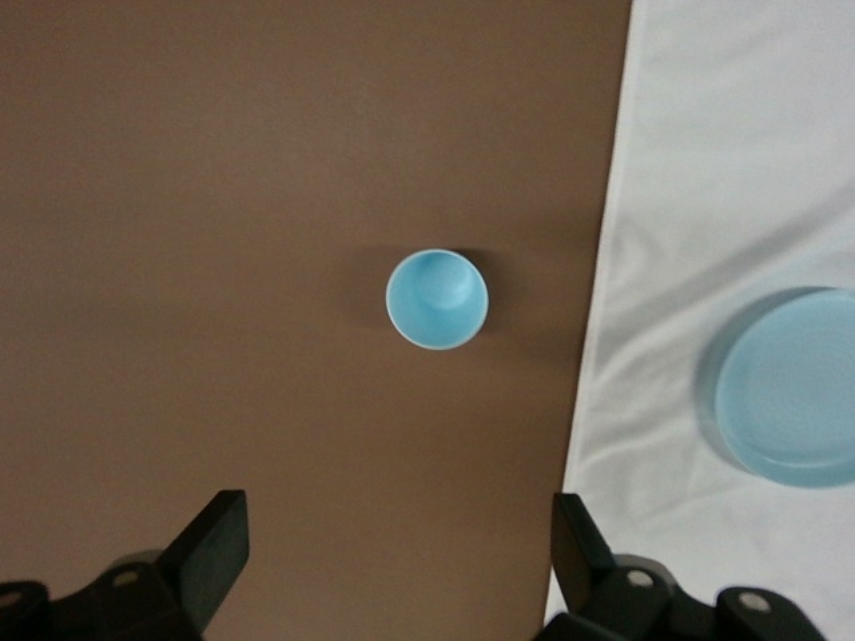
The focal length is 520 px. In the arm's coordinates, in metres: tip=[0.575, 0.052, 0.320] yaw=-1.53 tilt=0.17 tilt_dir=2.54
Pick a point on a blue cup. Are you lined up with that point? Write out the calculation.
Blue cup: pixel (438, 299)
Where the gripper would land: (454, 325)
Offset right in the picture ≈ -0.014 m
Offset up in the picture ≈ 0.018 m
Picture right, in the arm's axes = (cos(yaw), sin(yaw)) = (cos(-1.53), sin(-1.53)) = (0.041, -0.999)
Picture up, in the arm's axes = (-sin(yaw), cos(yaw)) = (0.999, 0.041)
Move = offset right × picture right + offset up × picture up = -0.014 × (0.041, -0.999) + 0.018 × (0.999, 0.041) = (0.017, 0.015) m
Goal = tip + move = (0.575, 0.052) + (0.017, 0.015) = (0.592, 0.067) m
Length of the move = √(0.017² + 0.015²) = 0.023 m
Lined up (within 0.02 m)? 0.023 ≥ 0.02, so no
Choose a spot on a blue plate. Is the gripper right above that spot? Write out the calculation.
Blue plate: pixel (791, 389)
Where the gripper would land: (454, 325)
Offset right in the picture ≈ 0.299 m
Offset up in the picture ≈ -0.065 m
Picture right, in the arm's axes = (cos(yaw), sin(yaw)) = (cos(-1.53), sin(-1.53)) = (0.041, -0.999)
Picture up, in the arm's axes = (-sin(yaw), cos(yaw)) = (0.999, 0.041)
Move = offset right × picture right + offset up × picture up = 0.299 × (0.041, -0.999) + (-0.065) × (0.999, 0.041) = (-0.053, -0.301) m
Goal = tip + move = (0.575, 0.052) + (-0.053, -0.301) = (0.522, -0.249) m
Length of the move = √((-0.053)² + (-0.301)²) = 0.306 m
Lined up (within 0.02 m)? 0.306 ≥ 0.02, so no
